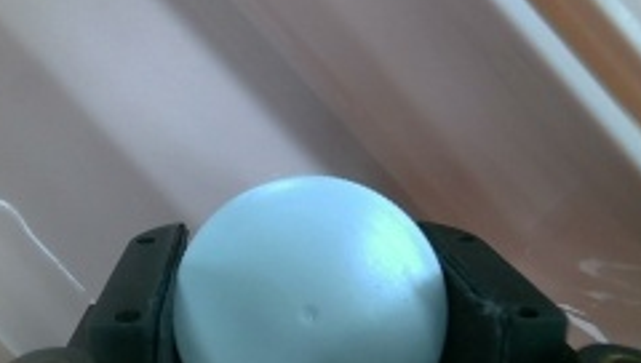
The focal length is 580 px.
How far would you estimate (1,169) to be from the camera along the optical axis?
7.57 inches

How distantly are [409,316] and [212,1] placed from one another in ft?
0.484

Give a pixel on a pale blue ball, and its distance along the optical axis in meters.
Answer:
(311, 310), 0.081 meters

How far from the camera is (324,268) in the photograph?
83mm

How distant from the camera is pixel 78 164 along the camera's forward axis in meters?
0.195

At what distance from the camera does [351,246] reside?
0.085 m

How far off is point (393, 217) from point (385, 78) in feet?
0.398

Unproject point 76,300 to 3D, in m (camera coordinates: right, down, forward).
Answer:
(-0.087, 0.042, 0.196)

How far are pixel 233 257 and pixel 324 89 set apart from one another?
127 millimetres

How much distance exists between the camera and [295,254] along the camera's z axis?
83 mm

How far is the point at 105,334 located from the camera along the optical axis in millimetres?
69

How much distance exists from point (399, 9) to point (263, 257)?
143 millimetres

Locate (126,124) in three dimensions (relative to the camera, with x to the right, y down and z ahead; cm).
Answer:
(-6.7, -2.0, 19.6)

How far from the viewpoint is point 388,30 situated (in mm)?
204

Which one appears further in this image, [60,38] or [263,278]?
[60,38]

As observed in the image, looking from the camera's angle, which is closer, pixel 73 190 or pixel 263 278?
pixel 263 278

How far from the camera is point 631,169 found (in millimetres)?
88

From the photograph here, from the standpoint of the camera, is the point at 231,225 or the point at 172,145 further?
the point at 172,145
